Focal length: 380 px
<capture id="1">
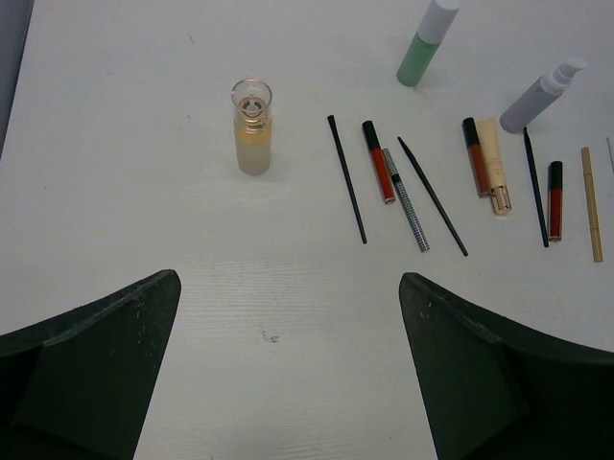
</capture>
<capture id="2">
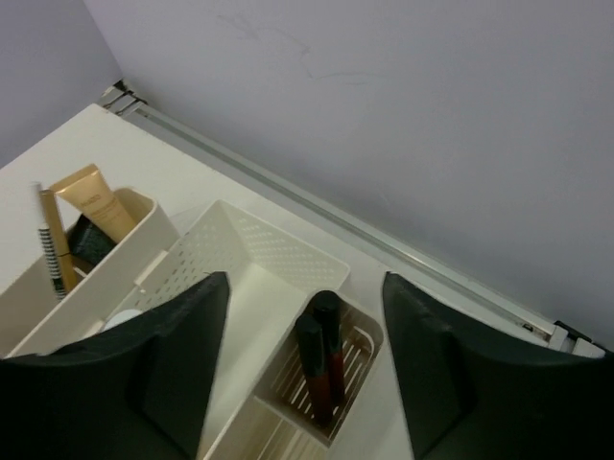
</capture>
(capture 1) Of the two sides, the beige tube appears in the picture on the right.
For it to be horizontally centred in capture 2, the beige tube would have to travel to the right.
